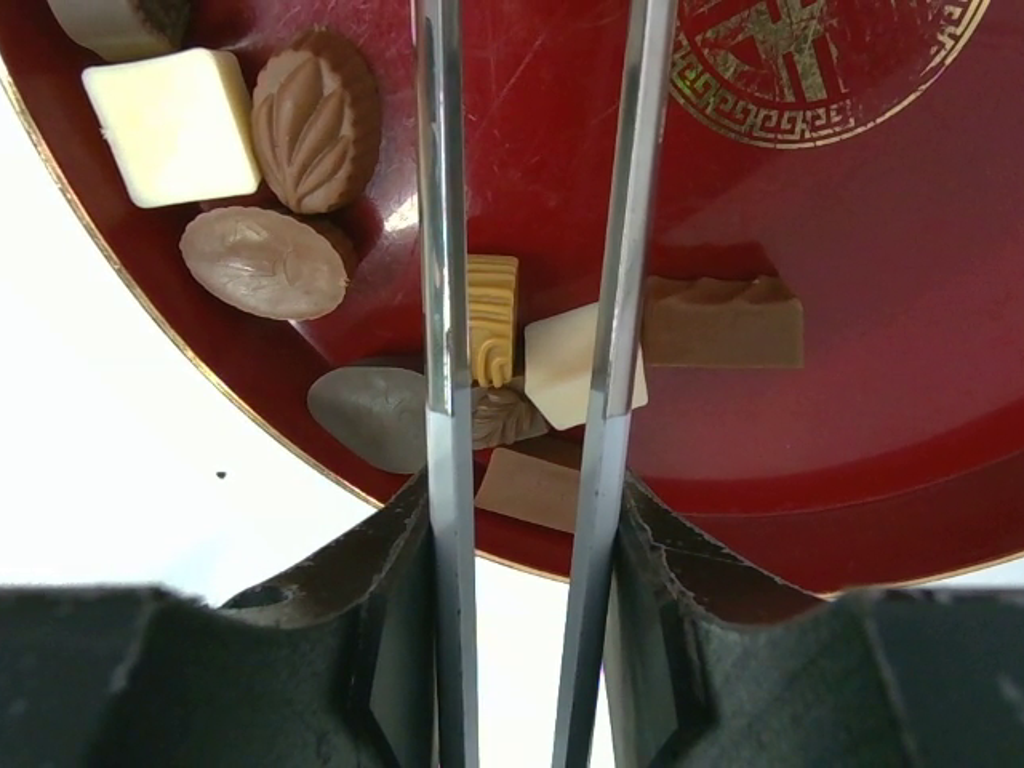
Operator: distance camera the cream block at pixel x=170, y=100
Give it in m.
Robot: ~0.13 metres
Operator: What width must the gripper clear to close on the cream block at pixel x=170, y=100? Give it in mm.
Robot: ~29 millimetres
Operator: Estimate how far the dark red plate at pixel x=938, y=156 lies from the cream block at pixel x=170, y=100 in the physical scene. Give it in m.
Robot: ~0.16 metres
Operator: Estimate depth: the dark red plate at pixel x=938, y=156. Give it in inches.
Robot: ~6 inches
